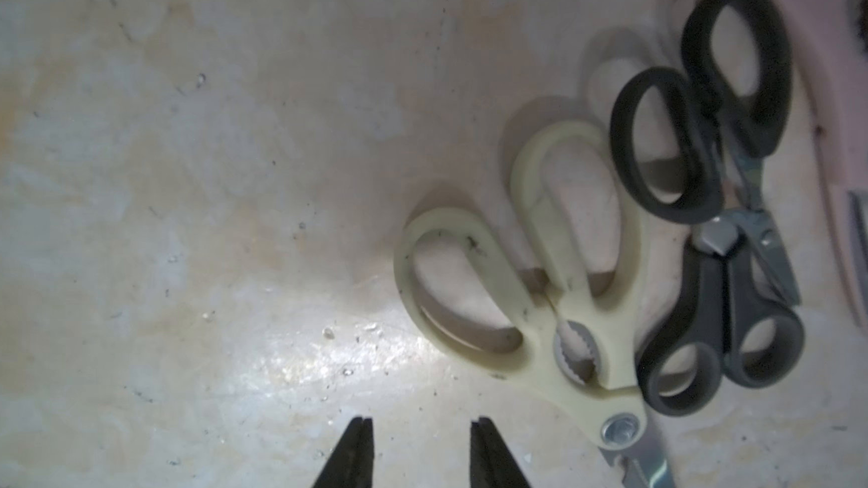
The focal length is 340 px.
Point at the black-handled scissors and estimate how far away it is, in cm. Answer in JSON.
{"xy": [722, 306], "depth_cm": 12.6}
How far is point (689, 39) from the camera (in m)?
0.100
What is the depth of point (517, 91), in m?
0.104
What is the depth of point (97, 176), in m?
0.103
